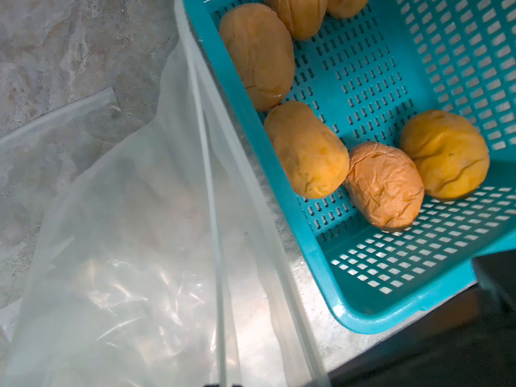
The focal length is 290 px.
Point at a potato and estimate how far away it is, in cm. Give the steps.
Position in the image: (312, 152)
Endpoints: (288, 101), (330, 193)
Size in pixels = √((330 − 288)² + (193 − 101)²) = 101 px
Physical size ≈ 9.0 cm
Distance from the camera = focal length × physical size ÷ size in pixels = 290 × 9.0 ÷ 101 = 25.8 cm
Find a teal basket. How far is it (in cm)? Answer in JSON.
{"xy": [468, 45], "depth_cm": 26.8}
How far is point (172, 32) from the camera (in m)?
0.30
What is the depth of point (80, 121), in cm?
29.2
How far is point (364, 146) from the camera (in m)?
0.28
